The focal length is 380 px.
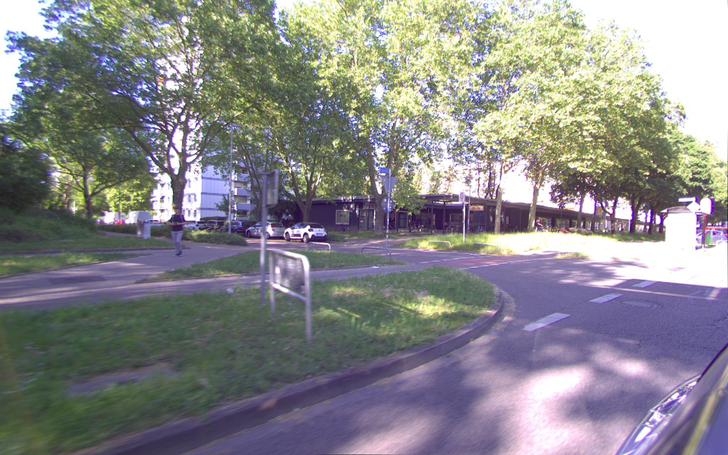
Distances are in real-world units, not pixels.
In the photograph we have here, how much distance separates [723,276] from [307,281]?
12143 mm

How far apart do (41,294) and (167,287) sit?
2.31 meters

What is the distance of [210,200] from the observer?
231ft

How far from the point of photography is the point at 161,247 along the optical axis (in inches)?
651

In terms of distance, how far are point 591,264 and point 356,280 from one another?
31.3ft

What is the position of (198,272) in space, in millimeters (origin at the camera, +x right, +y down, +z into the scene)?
(-3987, 1167, 9336)

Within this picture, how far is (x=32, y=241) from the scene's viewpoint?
1517 centimetres

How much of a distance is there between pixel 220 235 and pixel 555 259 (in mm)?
17842

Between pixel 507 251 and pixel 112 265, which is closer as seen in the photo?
pixel 112 265

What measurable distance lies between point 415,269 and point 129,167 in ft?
157

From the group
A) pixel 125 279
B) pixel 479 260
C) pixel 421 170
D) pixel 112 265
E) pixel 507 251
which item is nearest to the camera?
pixel 125 279

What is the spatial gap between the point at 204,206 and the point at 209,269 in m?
64.9

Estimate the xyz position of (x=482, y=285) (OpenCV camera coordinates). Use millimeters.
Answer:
(2549, 1236, 7787)

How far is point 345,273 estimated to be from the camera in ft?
34.3

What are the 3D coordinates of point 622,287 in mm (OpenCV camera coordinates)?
(6267, 1467, 8946)

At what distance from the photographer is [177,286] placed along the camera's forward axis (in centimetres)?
810

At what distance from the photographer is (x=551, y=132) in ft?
105

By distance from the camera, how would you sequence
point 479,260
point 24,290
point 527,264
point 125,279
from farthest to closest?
point 479,260 → point 527,264 → point 125,279 → point 24,290

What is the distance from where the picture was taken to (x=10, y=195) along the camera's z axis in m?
20.0

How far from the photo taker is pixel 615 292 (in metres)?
8.17

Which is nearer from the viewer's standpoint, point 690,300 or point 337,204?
point 690,300

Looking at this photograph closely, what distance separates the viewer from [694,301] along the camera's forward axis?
24.4 feet
